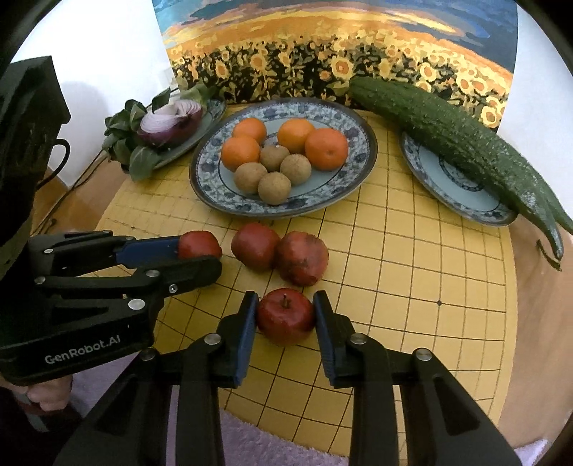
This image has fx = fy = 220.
depth of the small plate at (x=447, y=186): 15.4 cm.
point (x=160, y=99) camera distance: 22.2 cm.
the sunflower painting at (x=322, y=53) minus the long bumpy cucumber at (x=458, y=143) depth: 6.2 cm.
closer to camera (point (x=200, y=155) vs point (x=357, y=327)): Point (x=357, y=327).
depth difference (point (x=376, y=283) farther than point (x=311, y=307)): 2.3 cm.
